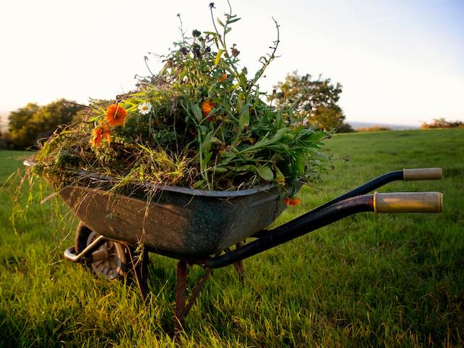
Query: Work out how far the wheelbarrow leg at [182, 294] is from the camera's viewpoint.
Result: Roughly 1.53 metres.
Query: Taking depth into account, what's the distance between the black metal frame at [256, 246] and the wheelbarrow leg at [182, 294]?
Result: Roughly 0.34 metres.
